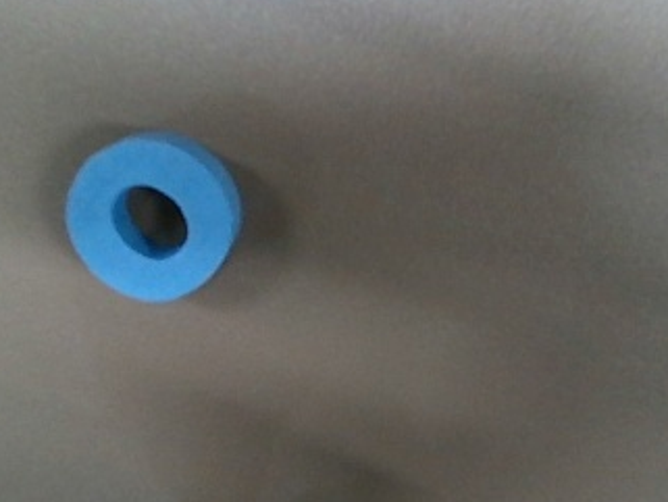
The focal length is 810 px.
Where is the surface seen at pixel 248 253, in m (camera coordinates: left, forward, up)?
(0.014, 0.131, -0.001)

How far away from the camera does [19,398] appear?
0.142m

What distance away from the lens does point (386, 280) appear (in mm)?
131

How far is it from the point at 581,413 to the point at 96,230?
0.086 meters

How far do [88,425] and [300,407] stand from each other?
3.8 centimetres

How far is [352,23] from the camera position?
0.120m

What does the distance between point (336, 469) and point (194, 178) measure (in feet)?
0.192

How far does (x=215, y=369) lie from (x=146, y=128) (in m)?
0.042

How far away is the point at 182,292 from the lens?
12.6 cm

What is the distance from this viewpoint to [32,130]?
5.01 inches

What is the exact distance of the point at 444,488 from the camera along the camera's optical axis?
14.3cm

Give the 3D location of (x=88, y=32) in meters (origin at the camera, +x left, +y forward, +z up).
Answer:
(0.036, 0.122, 0.032)

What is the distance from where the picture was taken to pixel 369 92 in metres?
0.123

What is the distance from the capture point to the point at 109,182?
120 millimetres

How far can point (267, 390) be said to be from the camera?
13.9 centimetres

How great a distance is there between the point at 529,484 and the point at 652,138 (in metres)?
0.064

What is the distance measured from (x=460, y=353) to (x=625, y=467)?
38 mm

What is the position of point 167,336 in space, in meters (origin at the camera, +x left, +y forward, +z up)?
(0.028, 0.137, -0.015)
